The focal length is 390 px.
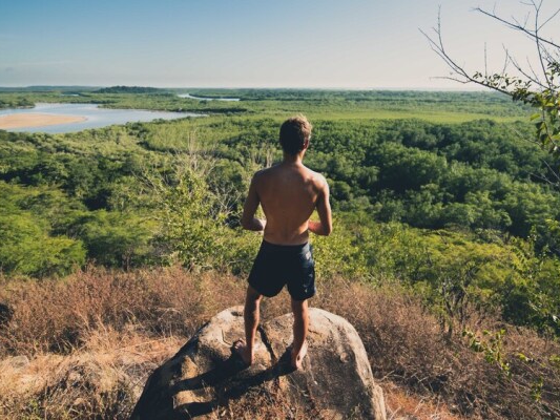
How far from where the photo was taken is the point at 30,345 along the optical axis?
4.71m

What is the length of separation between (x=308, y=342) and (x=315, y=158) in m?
65.1

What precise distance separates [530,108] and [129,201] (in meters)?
38.8

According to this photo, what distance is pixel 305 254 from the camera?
320 cm

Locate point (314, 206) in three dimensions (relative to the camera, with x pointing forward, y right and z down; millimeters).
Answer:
(3131, 283, -30)

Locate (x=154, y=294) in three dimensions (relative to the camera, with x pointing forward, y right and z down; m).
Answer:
(6.18, -2.00, 1.35)

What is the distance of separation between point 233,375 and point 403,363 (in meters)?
2.92

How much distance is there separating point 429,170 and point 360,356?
60.7 meters

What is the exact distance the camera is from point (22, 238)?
2346cm

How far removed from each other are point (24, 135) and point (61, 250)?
210 feet

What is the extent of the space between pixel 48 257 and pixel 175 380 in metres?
22.1

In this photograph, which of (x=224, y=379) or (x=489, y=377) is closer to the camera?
(x=224, y=379)

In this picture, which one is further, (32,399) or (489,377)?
(489,377)

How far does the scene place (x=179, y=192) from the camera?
1173 centimetres

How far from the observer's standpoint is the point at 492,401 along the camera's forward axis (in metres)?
5.02

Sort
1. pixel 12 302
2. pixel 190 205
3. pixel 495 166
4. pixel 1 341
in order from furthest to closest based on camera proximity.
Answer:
pixel 495 166
pixel 190 205
pixel 12 302
pixel 1 341

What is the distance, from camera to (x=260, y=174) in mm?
3052

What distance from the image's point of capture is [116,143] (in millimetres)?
78364

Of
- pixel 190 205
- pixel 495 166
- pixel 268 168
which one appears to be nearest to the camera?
pixel 268 168

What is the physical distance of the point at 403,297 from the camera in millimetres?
7904

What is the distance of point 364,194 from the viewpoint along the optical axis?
58.0 metres

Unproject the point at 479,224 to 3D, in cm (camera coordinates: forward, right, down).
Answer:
(4340, 2258, 161)

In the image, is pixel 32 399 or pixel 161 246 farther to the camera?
pixel 161 246
